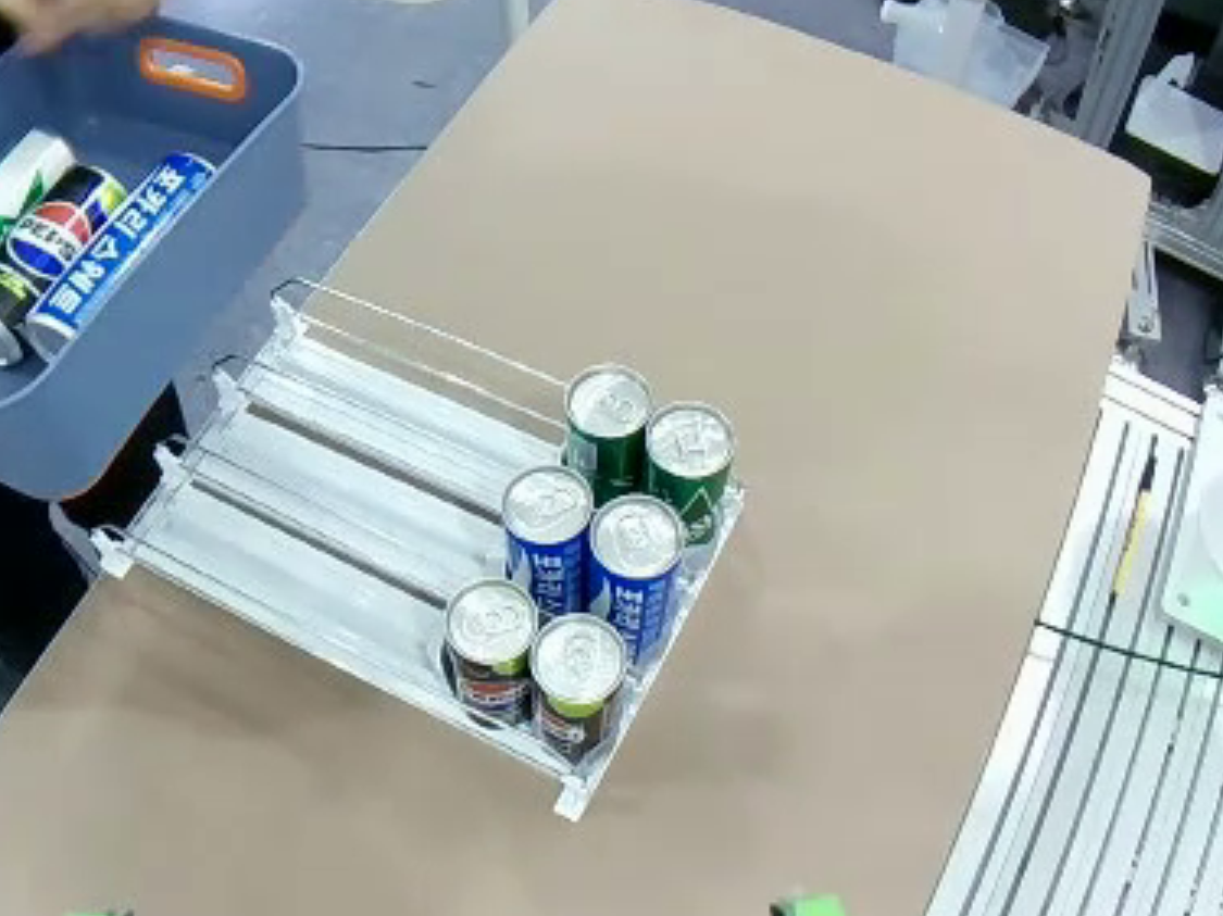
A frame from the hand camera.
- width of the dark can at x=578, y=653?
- 45 mm
